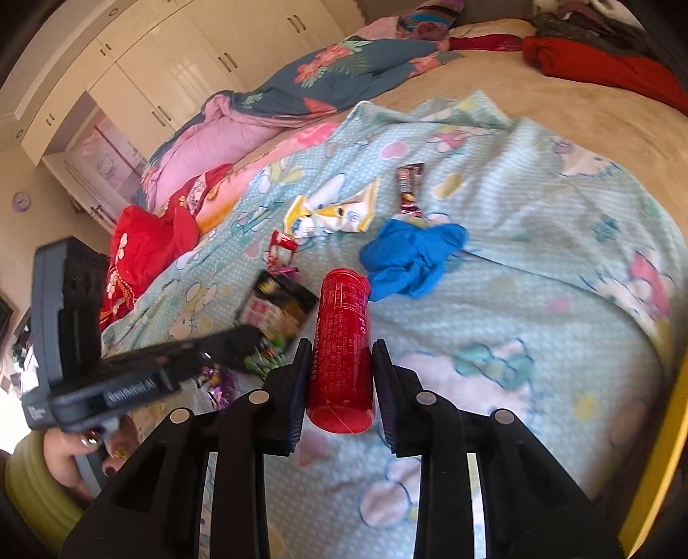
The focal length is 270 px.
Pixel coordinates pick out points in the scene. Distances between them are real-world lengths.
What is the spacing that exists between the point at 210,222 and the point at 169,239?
0.116 metres

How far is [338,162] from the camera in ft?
1.067

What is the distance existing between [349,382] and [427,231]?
0.132 metres

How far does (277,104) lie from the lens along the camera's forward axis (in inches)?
29.58

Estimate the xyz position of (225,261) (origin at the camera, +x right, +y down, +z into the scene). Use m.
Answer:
(-0.178, -0.032, 0.373)

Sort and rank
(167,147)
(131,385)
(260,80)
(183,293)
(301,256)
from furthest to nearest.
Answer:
(260,80), (167,147), (183,293), (301,256), (131,385)

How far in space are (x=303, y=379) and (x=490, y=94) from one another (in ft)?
1.813

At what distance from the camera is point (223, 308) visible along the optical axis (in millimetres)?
297

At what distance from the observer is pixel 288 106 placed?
72.3cm

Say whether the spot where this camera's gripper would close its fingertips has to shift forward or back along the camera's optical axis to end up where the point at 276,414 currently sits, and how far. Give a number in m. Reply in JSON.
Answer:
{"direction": "back", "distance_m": 0.055}

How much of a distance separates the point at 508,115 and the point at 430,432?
1.407 feet

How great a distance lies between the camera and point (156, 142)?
1818 mm

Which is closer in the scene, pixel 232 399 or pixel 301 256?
pixel 232 399

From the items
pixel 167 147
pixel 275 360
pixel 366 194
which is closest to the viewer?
pixel 275 360

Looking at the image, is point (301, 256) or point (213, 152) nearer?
point (301, 256)

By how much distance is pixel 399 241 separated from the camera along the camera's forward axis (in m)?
0.195

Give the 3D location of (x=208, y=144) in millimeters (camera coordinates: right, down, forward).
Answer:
(-553, -572, 881)

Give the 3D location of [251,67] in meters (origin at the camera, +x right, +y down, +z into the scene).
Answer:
(-0.879, -2.076, 1.796)

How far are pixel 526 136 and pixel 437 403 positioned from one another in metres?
0.276

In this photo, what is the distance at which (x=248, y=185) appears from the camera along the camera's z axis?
418 mm

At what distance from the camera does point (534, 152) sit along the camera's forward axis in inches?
7.36

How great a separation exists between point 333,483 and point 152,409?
294 mm

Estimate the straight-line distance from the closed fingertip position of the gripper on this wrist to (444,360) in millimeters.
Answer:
59

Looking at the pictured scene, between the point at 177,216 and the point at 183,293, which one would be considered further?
the point at 177,216

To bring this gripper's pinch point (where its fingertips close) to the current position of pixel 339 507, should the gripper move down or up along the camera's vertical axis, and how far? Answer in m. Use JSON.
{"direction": "down", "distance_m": 0.097}

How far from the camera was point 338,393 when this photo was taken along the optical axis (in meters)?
0.097

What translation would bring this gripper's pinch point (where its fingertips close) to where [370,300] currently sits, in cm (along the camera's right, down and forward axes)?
(2.0, -2.3, 6.4)
